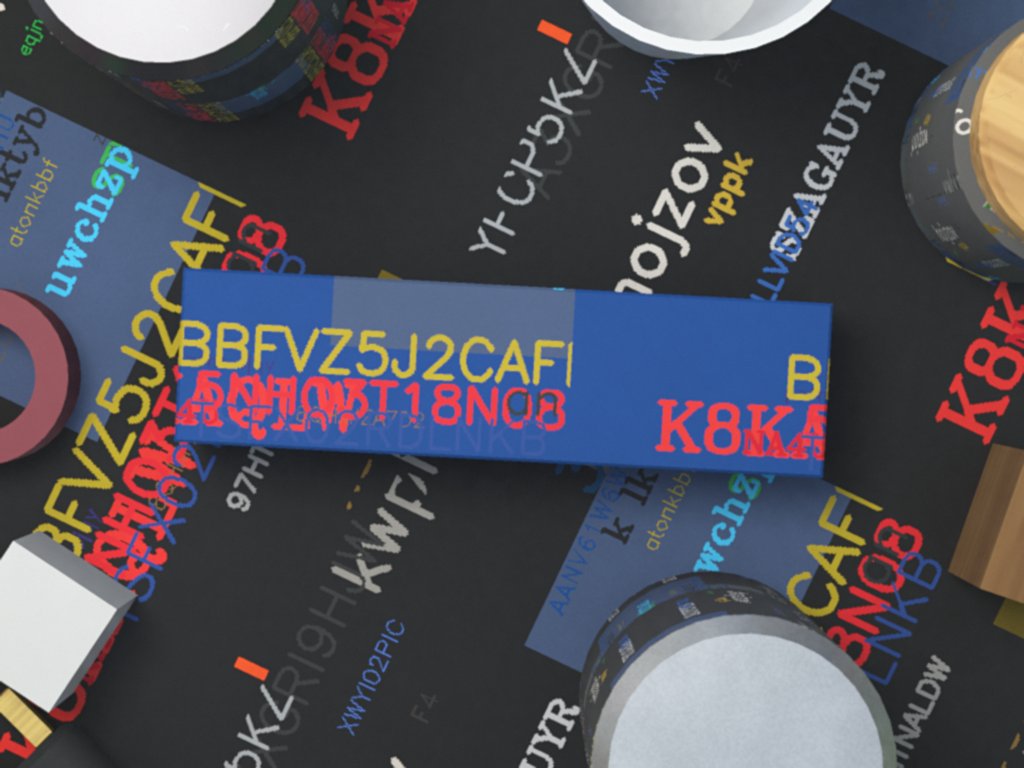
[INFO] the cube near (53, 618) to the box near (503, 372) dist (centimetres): 14.1
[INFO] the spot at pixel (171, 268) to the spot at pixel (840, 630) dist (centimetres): 21.9
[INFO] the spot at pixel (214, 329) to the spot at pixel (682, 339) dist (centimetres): 12.7
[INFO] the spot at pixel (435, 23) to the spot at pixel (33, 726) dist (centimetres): 23.0
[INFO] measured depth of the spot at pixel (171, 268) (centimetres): 64.7
